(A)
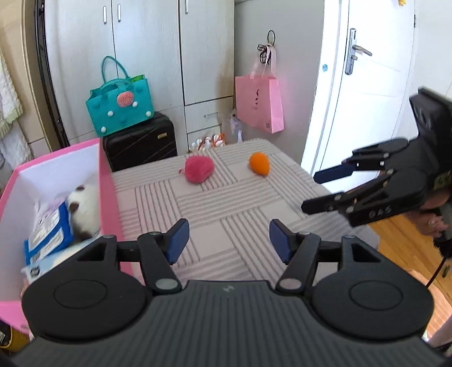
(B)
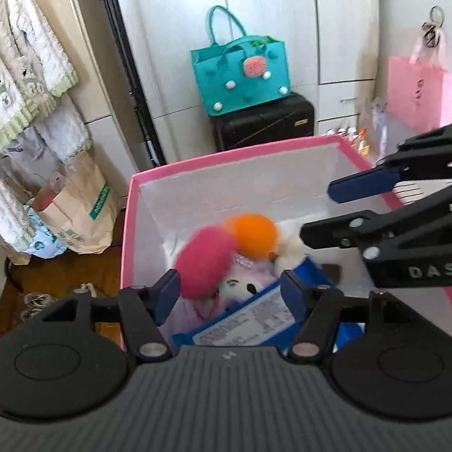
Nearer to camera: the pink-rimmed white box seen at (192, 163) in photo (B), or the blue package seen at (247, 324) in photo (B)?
The blue package
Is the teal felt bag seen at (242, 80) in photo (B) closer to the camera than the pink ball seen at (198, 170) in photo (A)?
No
